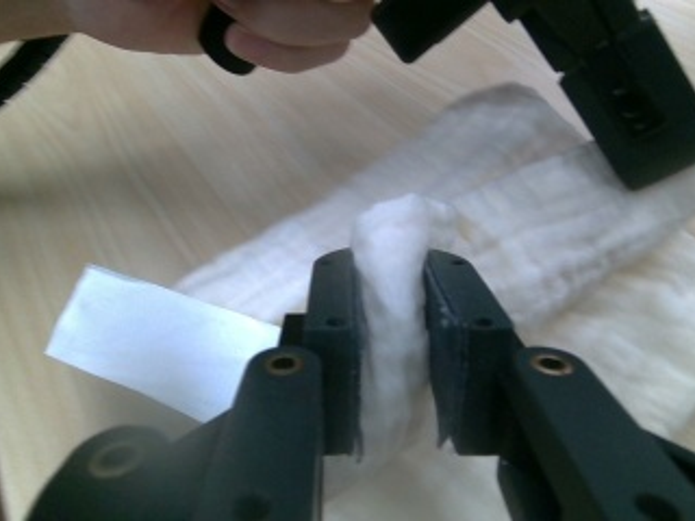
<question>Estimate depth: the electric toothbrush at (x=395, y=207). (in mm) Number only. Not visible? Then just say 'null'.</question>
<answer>null</answer>
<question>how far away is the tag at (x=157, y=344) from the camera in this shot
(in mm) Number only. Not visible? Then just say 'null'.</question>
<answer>152</answer>
